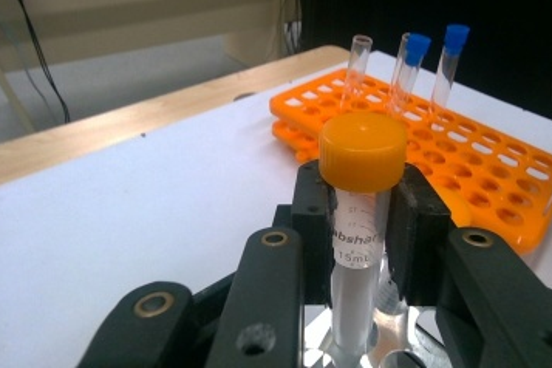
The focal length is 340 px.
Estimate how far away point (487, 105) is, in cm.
44.4
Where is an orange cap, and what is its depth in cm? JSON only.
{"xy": [361, 136], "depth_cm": 8.6}
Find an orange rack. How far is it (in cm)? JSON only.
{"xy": [509, 178], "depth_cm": 25.3}
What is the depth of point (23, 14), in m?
1.062
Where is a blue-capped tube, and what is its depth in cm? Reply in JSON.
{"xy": [456, 31], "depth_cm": 25.0}
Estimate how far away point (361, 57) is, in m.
0.267
